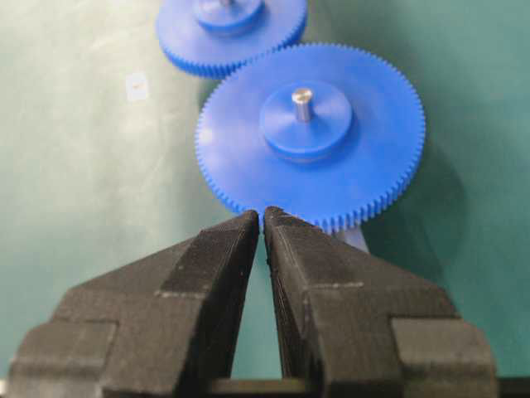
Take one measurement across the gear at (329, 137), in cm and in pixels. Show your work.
True size ≈ 15.0 cm
Opposite edges: (202, 111), (420, 156)
Apparent size = √((420 - 202)² + (156 - 111)²) = 223 px
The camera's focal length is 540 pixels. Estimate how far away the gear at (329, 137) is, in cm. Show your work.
Depth = focal length × true size / apparent size = 540 × 15.0 / 223 = 36.3 cm
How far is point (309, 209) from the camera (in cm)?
32.6
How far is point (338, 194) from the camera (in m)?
0.327
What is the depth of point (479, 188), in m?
0.370
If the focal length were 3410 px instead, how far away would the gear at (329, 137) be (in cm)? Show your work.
Depth = focal length × true size / apparent size = 3410 × 15.0 / 223 = 229.4 cm
